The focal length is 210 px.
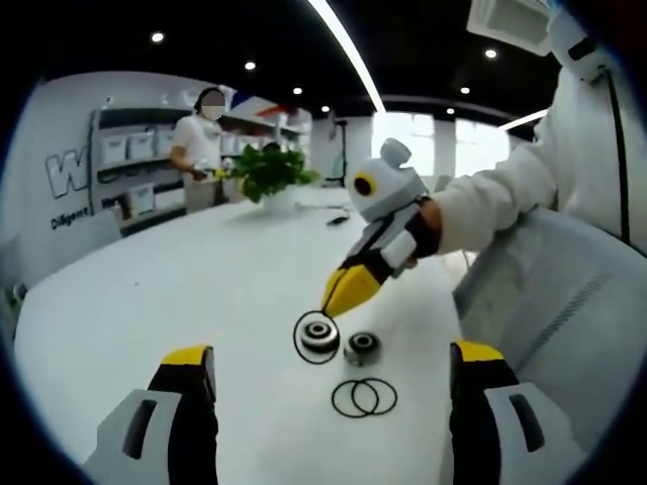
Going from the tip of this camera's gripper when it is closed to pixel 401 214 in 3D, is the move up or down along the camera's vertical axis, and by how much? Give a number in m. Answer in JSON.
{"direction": "up", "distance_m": 0.092}

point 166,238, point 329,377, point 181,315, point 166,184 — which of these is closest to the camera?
point 329,377

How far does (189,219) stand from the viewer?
2.928 feet

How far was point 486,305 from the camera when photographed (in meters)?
0.262

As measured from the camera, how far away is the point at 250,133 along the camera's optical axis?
298.8 centimetres

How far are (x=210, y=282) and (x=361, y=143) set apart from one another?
200.78 inches

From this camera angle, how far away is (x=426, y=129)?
4.162 meters

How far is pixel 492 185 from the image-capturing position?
8.99 inches

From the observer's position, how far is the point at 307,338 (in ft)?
0.722

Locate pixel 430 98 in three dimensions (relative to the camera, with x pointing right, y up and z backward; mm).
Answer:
(2082, 3078, -3256)

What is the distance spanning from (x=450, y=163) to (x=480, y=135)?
117.6 cm

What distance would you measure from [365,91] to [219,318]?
16.544ft

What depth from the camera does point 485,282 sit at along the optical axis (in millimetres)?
277

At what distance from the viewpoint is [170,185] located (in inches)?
83.12

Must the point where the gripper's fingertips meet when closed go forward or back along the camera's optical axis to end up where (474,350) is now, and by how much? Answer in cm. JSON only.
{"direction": "back", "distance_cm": 3.7}

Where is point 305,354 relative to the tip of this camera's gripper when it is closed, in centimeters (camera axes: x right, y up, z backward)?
(-2.9, -6.0, -10.4)

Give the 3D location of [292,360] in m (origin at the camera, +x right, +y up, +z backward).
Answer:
(-0.039, -0.122, -0.210)

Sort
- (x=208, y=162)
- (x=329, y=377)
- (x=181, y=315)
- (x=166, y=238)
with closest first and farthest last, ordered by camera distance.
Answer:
(x=329, y=377) < (x=181, y=315) < (x=166, y=238) < (x=208, y=162)

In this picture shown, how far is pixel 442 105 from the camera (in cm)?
365.4

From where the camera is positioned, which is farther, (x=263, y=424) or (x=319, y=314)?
(x=319, y=314)

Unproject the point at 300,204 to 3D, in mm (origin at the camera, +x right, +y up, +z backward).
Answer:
(-140, 221, -1065)

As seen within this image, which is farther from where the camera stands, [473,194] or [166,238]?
[166,238]

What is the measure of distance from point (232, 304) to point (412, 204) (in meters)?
0.286

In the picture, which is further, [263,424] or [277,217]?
[277,217]

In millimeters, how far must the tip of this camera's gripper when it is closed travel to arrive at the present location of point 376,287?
71

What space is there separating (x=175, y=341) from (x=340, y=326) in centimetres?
22.4

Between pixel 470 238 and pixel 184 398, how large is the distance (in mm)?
305
